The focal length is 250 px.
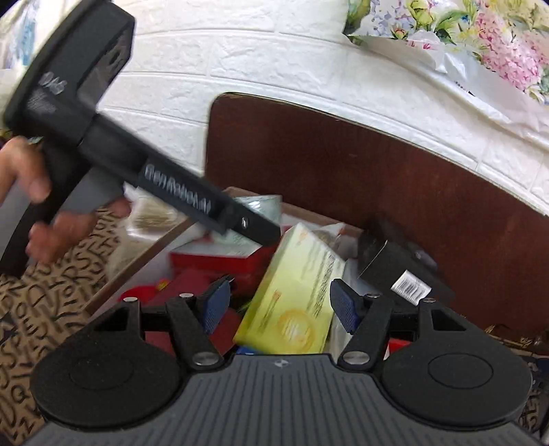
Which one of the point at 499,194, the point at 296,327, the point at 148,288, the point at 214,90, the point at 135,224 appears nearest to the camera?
the point at 296,327

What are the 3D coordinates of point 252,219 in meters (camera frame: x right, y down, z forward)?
(-0.016, -0.001, 0.137)

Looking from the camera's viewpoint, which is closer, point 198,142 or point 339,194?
point 339,194

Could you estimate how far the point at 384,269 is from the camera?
0.703 feet

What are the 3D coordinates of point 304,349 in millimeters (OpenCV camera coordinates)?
(17, 93, 172)

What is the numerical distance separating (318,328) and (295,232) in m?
0.089

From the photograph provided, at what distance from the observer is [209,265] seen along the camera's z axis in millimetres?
241

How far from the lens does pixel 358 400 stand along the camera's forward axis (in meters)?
0.039

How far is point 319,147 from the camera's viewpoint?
30.2cm

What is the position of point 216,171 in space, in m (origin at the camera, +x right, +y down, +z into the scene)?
(-0.098, -0.077, 0.372)

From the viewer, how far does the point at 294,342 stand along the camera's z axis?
6.74 inches

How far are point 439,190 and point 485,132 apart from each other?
105 millimetres

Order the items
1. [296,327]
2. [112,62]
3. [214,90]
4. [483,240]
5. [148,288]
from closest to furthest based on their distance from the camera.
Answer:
[112,62] < [296,327] < [148,288] < [483,240] < [214,90]

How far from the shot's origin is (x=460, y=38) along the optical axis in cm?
17.1

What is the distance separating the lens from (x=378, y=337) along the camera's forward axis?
6.6 cm

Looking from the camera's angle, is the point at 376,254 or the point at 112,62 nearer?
the point at 112,62

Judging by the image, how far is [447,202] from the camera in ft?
0.874

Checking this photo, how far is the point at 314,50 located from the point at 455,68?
17.2 centimetres

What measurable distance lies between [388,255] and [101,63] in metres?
0.256

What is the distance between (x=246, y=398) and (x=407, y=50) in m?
0.299

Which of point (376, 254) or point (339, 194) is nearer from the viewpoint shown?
point (376, 254)

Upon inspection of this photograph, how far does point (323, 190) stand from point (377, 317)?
10.06 inches

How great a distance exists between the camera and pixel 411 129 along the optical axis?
270mm
